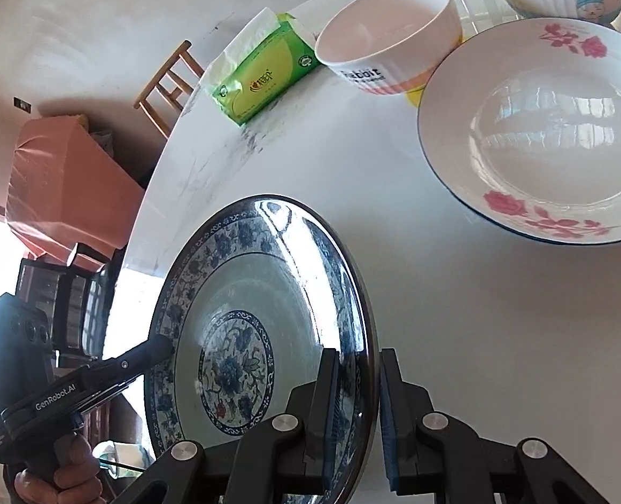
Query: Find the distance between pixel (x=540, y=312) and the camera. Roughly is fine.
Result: That's 128 mm.
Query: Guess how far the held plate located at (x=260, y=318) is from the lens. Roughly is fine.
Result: About 180 mm.
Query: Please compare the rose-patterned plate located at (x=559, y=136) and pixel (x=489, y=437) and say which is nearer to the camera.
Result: Should be pixel (x=489, y=437).
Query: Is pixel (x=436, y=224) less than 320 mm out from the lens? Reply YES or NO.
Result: YES
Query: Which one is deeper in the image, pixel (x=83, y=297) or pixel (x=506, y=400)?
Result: Pixel (x=83, y=297) lies farther out.
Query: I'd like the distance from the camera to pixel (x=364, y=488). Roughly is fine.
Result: It's about 153 mm away.
